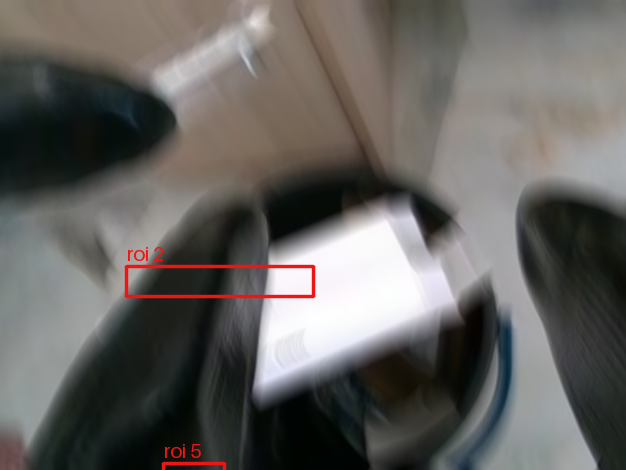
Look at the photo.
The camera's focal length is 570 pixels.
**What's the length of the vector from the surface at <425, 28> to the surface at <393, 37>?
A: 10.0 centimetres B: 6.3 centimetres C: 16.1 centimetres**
B

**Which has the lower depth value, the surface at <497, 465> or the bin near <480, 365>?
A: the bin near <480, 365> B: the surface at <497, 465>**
A

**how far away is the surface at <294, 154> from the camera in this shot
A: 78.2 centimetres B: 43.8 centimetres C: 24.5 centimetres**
A

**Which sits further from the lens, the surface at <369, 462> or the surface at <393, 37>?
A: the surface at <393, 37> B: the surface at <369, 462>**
A

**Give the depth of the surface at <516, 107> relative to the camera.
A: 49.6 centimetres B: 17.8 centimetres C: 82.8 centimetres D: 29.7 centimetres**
C

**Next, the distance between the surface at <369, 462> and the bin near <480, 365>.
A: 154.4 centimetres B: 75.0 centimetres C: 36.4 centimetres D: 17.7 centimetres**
D

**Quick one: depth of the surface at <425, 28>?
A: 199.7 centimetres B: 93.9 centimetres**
B

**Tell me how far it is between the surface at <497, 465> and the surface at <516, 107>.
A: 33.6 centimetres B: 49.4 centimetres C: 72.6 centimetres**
B

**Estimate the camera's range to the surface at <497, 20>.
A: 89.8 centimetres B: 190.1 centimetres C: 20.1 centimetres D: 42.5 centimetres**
A

